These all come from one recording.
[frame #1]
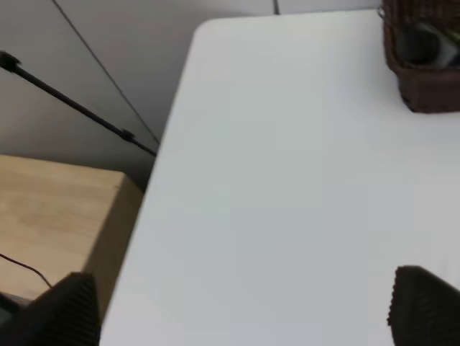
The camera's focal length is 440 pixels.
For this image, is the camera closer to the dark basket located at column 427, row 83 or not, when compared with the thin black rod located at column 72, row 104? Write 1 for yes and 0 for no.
1
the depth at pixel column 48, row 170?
1.067 m
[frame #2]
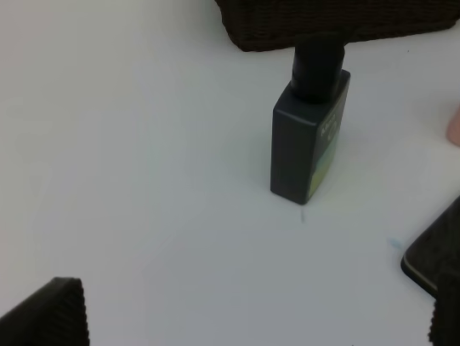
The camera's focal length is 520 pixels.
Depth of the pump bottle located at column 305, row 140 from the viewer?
0.352 m
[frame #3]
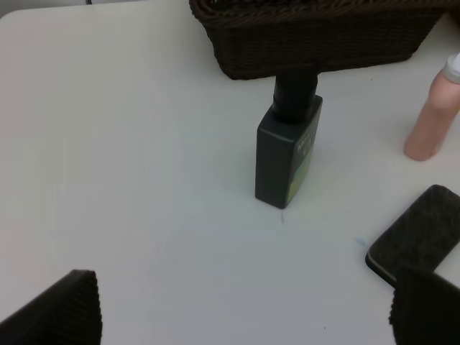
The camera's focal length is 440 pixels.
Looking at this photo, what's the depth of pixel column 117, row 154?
0.472 m
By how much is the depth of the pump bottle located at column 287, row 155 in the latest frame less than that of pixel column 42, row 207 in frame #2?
0.082 m
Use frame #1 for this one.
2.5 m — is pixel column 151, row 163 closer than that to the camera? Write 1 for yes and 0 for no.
1
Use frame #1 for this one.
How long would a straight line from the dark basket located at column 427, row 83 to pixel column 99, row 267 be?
0.762 m
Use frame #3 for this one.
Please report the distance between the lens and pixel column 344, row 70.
0.545 m
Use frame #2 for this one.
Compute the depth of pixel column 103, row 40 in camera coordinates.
0.550 m
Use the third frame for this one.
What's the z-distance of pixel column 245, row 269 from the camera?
0.391 m
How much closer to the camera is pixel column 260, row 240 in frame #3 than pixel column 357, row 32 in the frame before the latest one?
0.124 m
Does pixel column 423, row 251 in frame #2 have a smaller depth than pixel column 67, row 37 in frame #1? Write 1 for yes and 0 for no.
1
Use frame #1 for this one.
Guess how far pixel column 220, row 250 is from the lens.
0.510 m
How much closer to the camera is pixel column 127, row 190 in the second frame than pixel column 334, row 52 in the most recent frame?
0.078 m
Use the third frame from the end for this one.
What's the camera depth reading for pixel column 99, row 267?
0.956 m
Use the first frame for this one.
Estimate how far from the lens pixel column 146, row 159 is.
1.201 m
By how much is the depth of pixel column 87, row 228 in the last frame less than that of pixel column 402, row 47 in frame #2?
0.115 m
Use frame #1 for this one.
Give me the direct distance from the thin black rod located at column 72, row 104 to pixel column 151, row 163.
0.428 m
